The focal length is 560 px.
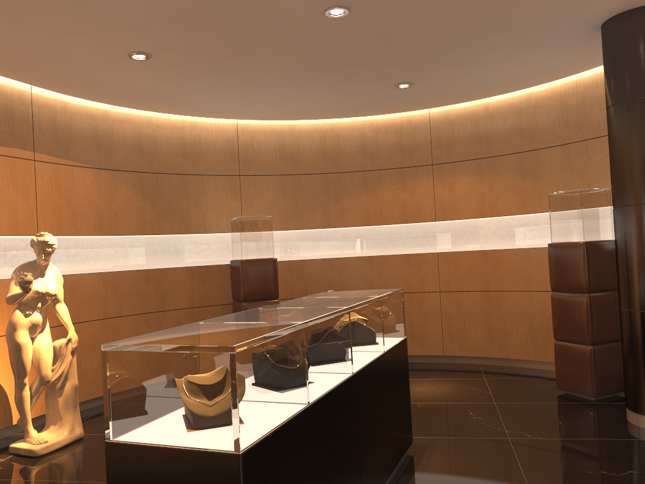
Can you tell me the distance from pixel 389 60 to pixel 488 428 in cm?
341

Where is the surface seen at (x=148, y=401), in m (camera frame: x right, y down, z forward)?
(-0.65, 0.60, 2.09)

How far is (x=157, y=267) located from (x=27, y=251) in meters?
1.57

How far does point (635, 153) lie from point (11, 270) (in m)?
5.52

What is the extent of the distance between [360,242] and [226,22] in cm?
392

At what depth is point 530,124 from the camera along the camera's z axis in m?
6.61

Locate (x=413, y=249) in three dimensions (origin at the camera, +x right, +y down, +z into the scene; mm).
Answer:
(1207, 96, 7410)

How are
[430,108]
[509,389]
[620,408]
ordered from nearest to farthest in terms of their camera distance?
[620,408] → [509,389] → [430,108]

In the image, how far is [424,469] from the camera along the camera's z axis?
152 inches

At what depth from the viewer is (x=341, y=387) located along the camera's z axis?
2885mm

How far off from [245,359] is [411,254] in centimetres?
559

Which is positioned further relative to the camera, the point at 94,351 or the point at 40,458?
the point at 94,351

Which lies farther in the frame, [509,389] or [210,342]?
[509,389]

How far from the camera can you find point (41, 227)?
556 centimetres

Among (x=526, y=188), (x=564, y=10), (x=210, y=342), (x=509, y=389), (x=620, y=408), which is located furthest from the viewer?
(x=526, y=188)

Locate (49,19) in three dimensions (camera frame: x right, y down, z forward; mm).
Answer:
(-1957, -1596, 4004)

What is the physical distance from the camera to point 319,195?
7.56 m

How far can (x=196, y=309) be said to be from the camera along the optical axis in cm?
697

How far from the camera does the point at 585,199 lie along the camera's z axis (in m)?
5.29

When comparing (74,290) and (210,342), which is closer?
(210,342)

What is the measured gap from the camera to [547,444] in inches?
165

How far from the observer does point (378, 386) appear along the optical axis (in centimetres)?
351

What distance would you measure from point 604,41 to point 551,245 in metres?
1.94
